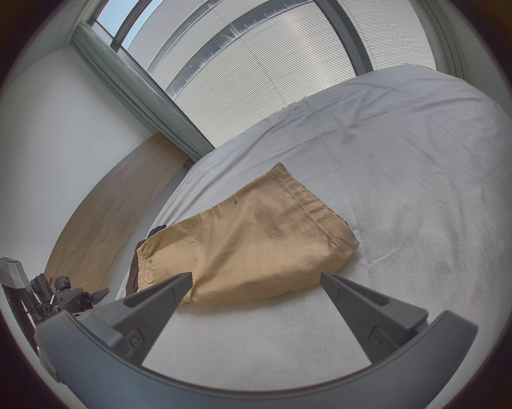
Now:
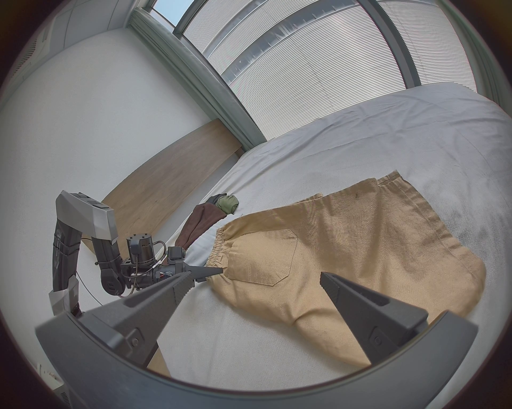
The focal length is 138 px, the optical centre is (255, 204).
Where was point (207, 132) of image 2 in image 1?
[148, 149]
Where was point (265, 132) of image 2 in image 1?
[213, 140]
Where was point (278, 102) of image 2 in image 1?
[220, 106]
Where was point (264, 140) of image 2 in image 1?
[211, 149]
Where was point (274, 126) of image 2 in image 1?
[222, 133]
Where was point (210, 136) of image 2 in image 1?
[152, 154]
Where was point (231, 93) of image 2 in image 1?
[170, 104]
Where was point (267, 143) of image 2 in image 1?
[213, 152]
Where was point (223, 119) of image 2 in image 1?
[165, 133]
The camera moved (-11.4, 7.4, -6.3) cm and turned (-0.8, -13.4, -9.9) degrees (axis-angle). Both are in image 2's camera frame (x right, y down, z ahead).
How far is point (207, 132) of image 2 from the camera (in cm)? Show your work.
In image 1: (148, 149)
Lens distortion: too large to triangulate
Depth ≈ 114.5 cm
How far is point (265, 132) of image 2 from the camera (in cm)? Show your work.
In image 1: (213, 140)
Lens distortion: too large to triangulate
Depth ≈ 125.9 cm
